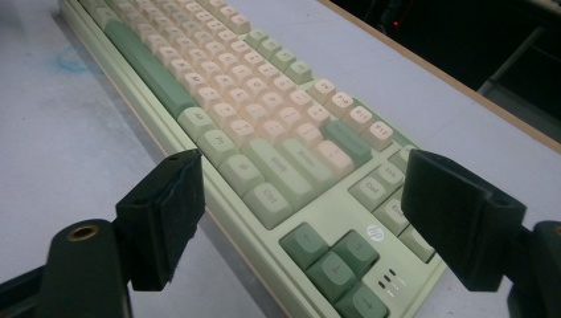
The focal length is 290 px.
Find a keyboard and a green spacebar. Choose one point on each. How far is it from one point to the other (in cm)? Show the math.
Keyboard: at (304, 160), depth ≈ 17.5 cm
Green spacebar: at (176, 100), depth ≈ 18.5 cm
Offset across the image ≈ 9.0 cm
Depth offset = 18.5 − 17.5 = 1.0 cm
Straight-line distance = √(offset across the image² + depth offset²) = √(9.0² + 1.0²) = 9.1 cm
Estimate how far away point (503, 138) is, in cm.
33.3
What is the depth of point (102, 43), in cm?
22.0
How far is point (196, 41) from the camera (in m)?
0.243
